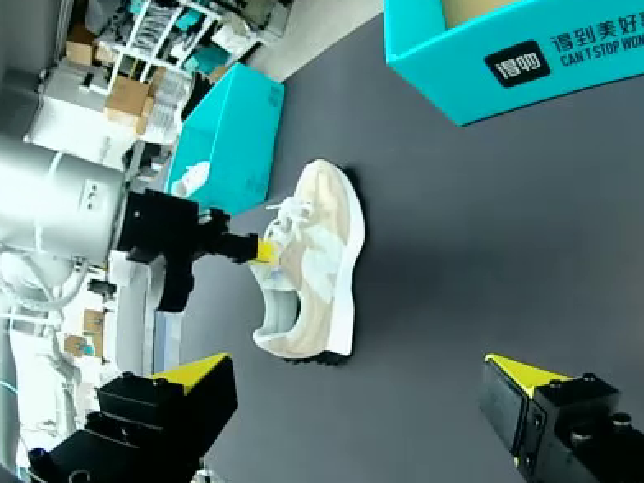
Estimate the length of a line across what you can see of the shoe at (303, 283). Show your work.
Physical size ≈ 27.3 cm
Opposite edges: (295, 358), (319, 160)
Size in pixels = √((319 - 295)² + (358 - 160)²) = 199 px
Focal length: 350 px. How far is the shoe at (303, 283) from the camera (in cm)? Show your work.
Distance = focal length · physical size / size in pixels = 350 · 27.3 / 199 = 48.0 cm
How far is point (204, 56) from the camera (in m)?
3.235
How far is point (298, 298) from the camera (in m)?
0.486
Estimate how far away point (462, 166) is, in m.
0.386
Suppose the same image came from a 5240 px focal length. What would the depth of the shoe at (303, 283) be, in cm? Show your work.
Distance = focal length · physical size / size in pixels = 5240 · 27.3 / 199 = 718.9 cm
